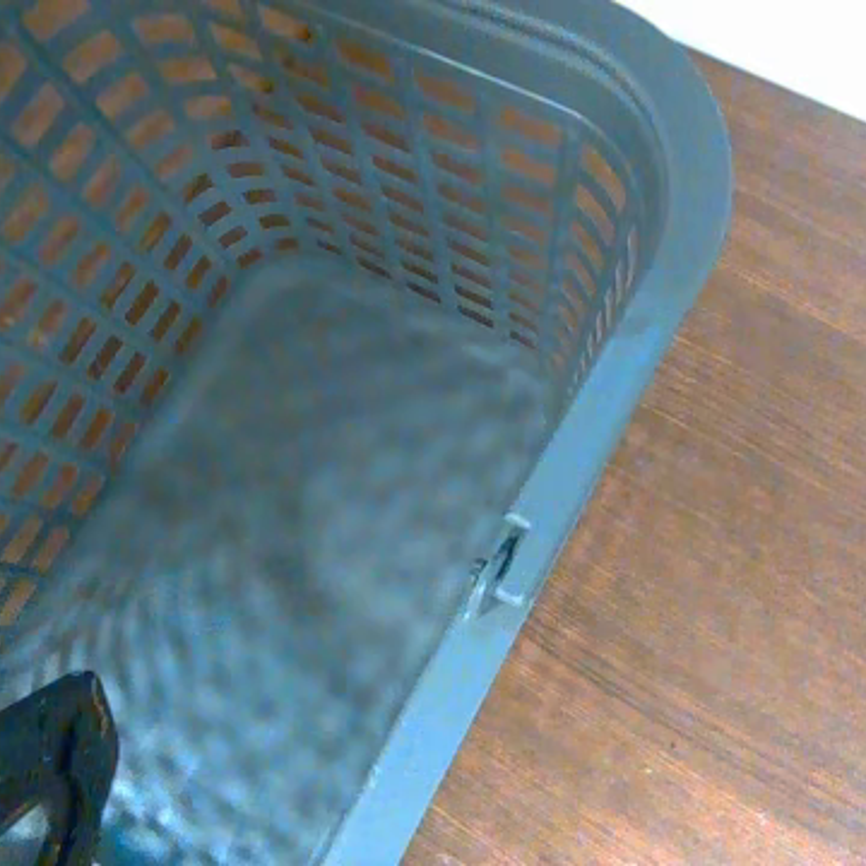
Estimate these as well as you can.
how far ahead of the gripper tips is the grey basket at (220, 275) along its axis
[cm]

Roughly 40.4 cm.

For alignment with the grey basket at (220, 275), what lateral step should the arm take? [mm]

That's 175 mm to the left.

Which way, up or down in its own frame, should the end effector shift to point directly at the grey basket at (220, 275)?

Shift down.

